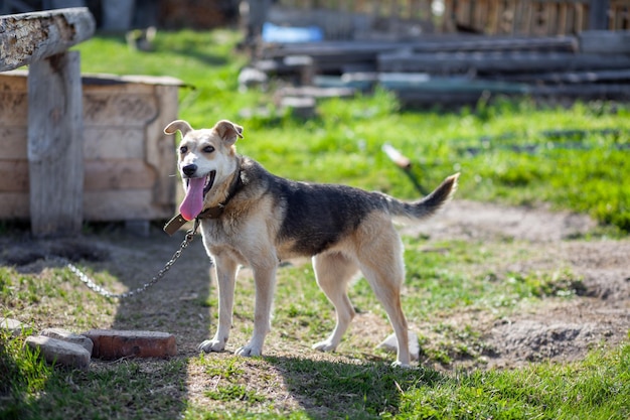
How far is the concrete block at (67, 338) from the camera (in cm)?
507.0
